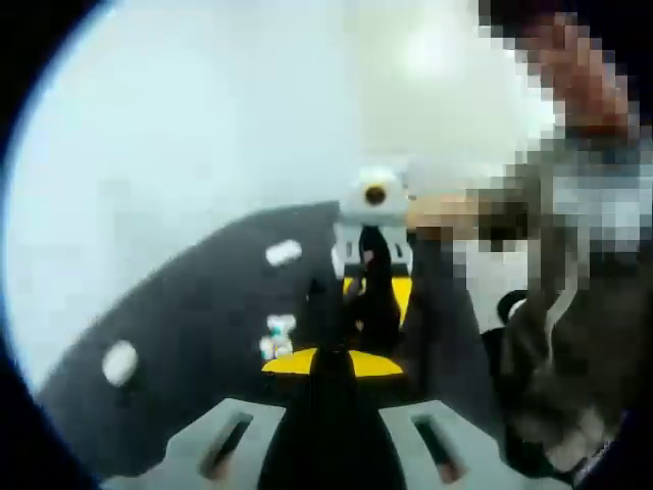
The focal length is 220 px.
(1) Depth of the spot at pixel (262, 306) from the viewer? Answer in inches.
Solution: 9.6 inches
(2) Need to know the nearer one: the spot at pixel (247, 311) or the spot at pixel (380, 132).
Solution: the spot at pixel (247, 311)
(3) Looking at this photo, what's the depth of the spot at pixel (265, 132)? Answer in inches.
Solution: 28.1 inches
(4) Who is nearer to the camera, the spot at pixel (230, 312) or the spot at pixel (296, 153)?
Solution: the spot at pixel (230, 312)
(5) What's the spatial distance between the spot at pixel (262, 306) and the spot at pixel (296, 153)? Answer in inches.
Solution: 25.8 inches
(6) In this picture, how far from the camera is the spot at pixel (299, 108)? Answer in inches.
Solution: 25.7 inches
